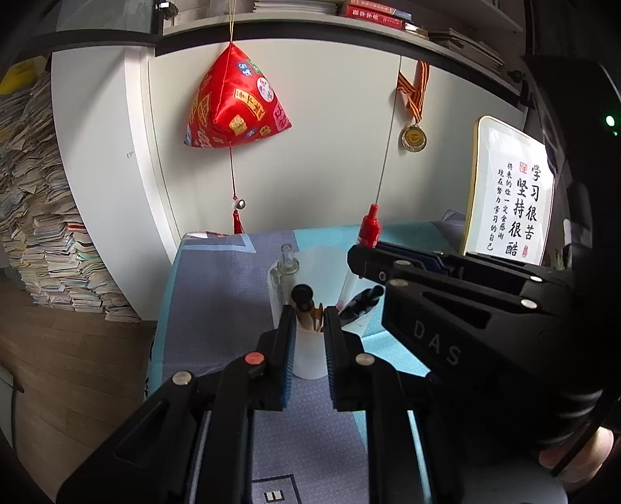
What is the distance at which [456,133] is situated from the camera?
48.4 centimetres

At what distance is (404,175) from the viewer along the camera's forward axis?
0.55 m

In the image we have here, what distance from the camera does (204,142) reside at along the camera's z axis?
1.140 ft

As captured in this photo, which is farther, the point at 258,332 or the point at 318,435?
the point at 258,332

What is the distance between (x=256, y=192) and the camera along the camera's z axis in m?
0.52

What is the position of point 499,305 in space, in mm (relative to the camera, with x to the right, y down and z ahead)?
(64, 18, 61)

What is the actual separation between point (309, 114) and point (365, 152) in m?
0.15

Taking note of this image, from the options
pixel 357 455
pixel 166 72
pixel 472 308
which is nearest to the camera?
pixel 472 308

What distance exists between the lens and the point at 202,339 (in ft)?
0.68

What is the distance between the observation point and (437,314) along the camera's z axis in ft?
0.20

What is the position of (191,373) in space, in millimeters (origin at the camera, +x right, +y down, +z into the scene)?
(-41, 41, 66)

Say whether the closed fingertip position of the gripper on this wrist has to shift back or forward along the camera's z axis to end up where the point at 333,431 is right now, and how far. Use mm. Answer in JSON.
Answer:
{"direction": "forward", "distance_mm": 23}

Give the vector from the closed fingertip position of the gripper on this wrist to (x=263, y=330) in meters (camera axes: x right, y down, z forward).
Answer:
(-0.047, 0.041, 0.094)

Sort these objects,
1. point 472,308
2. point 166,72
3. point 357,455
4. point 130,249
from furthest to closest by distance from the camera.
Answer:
point 130,249 > point 166,72 > point 357,455 > point 472,308

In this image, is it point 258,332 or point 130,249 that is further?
point 130,249

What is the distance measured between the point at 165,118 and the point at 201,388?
50.2 cm

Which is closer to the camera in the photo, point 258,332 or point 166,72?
point 258,332

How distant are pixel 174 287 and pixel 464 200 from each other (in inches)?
31.23

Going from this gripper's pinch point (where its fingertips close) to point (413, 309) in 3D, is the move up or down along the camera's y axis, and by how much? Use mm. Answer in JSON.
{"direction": "up", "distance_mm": 17}

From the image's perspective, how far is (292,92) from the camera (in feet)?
1.26

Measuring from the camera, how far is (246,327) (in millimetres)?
225

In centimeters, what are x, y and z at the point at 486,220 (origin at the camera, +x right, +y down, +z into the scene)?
(24.2, -4.6, 26.3)

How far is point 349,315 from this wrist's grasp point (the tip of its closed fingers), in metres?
0.02

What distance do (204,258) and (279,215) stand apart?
30.2 cm

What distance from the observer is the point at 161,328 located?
8.18 inches

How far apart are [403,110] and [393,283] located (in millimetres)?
515

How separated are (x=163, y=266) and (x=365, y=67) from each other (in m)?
0.66
